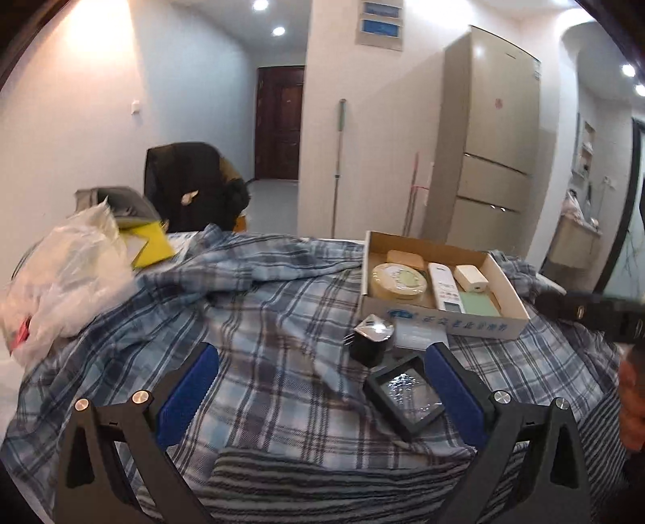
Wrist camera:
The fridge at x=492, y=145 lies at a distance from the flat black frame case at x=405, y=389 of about 138.4 cm.
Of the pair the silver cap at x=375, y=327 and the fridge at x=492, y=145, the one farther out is the fridge.
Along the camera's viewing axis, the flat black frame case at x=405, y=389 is 20.9 cm out.
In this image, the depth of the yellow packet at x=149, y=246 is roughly 34.1 cm.
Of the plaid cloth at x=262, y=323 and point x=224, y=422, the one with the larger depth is the plaid cloth at x=262, y=323.
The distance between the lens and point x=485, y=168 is 105.0 cm.
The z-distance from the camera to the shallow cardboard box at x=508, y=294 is 30.3 cm.
